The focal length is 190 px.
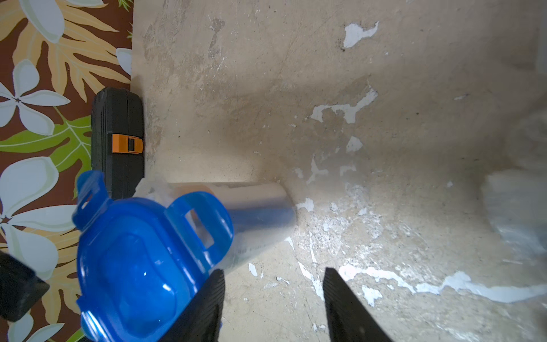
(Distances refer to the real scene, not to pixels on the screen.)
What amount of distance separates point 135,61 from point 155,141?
0.233 meters

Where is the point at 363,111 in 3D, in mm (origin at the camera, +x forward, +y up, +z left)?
(179, 52, -85)

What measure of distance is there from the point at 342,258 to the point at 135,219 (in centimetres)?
17.5

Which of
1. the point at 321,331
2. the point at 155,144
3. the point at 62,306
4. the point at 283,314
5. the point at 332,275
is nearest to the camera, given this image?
the point at 332,275

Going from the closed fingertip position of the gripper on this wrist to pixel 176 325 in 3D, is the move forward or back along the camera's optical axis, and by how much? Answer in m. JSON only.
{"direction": "back", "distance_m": 0.033}

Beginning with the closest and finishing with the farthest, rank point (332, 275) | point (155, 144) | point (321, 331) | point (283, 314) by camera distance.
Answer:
point (332, 275)
point (321, 331)
point (283, 314)
point (155, 144)

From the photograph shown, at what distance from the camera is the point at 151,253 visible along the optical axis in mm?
97

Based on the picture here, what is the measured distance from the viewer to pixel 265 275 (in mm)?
242

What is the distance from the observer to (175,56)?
1.224 ft

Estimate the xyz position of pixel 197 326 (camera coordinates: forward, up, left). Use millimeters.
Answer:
(63, -48, 25)

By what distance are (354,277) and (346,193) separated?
0.074m

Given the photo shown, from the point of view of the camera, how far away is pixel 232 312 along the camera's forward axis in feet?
0.909

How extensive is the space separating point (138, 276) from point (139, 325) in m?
0.025

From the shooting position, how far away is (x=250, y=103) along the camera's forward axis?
0.260m

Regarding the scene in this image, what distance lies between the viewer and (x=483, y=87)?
5.29 inches

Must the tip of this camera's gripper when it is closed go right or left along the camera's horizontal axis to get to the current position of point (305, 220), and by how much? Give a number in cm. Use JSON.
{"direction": "right", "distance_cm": 3.6}

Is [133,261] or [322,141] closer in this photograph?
[133,261]

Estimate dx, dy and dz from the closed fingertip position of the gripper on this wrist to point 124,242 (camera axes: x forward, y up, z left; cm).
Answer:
(0.8, 1.4, 8.1)

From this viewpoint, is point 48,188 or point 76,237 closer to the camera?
point 48,188

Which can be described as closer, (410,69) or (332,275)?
(332,275)

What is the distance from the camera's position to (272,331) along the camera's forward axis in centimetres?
23.6

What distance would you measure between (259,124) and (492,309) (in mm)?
251

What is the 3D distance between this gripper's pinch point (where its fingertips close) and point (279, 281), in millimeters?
154

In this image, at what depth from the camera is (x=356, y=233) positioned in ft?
0.594

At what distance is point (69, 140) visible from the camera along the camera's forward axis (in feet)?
1.514

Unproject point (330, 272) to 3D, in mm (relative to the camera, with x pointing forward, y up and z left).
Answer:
(90, -45, -27)
